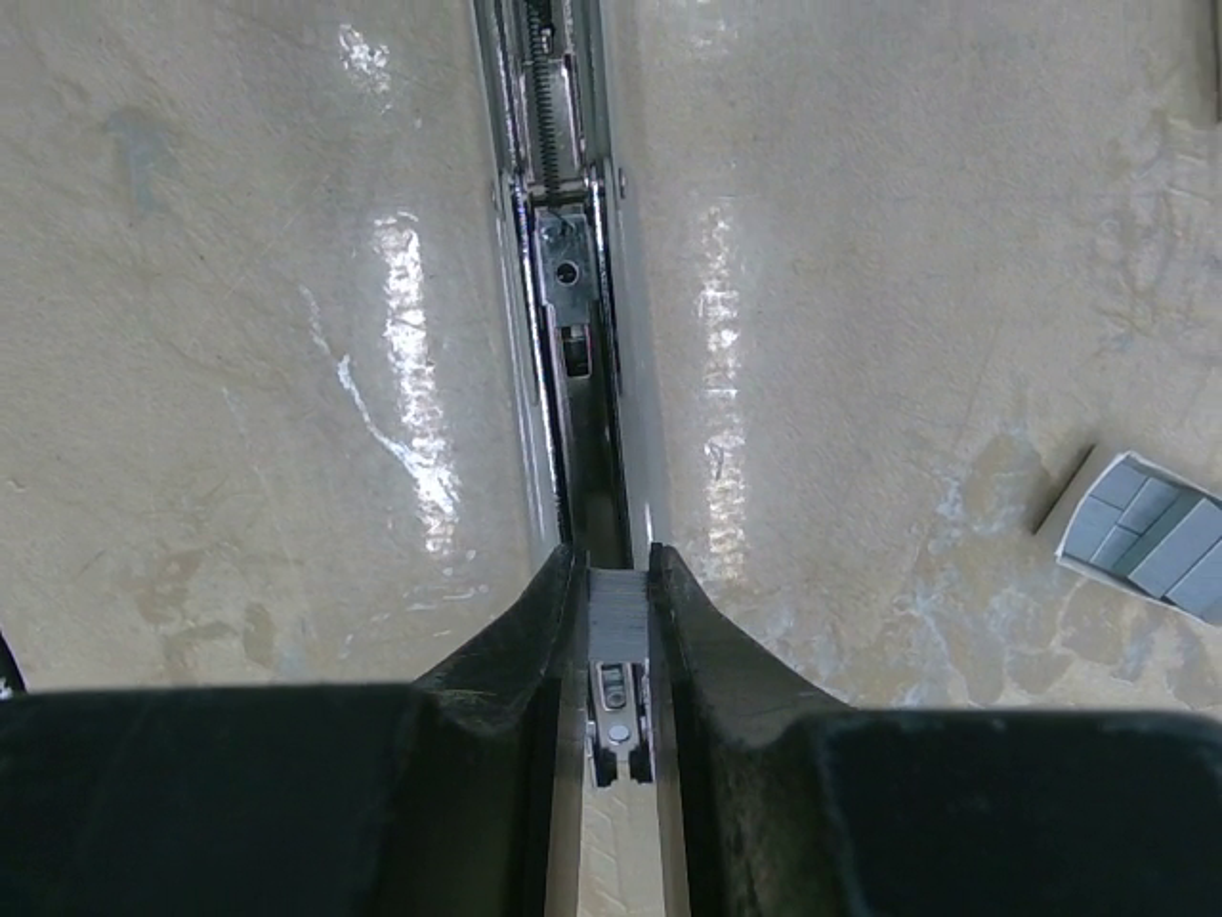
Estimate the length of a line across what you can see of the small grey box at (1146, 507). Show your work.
Actual span ≈ 1.4 cm
Opposite edges: (1131, 529), (1165, 483)
Span in the image = √((1165 − 1131)² + (529 − 483)²) = 57 px
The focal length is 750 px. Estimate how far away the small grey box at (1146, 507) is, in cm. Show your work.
Depth = focal length × actual span ÷ span in the image = 750 × 1.4 ÷ 57 = 18.4 cm
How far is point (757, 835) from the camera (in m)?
0.048
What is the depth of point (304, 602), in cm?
19.6
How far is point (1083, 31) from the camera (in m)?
0.159
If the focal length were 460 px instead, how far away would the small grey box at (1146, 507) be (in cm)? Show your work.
Depth = focal length × actual span ÷ span in the image = 460 × 1.4 ÷ 57 = 11.3 cm
